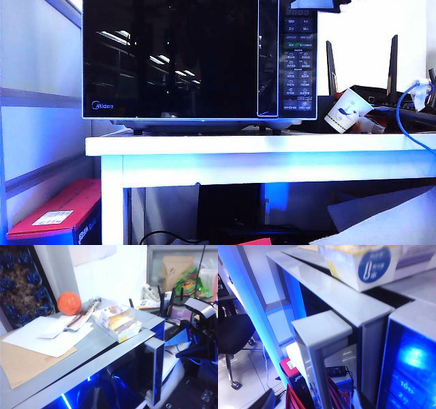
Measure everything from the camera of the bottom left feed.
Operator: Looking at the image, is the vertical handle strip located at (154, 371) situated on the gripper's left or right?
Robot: right
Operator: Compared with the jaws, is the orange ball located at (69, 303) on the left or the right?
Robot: left
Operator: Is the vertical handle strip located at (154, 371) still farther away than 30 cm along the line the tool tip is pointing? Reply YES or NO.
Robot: NO
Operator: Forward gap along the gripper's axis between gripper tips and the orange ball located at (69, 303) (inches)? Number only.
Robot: 16
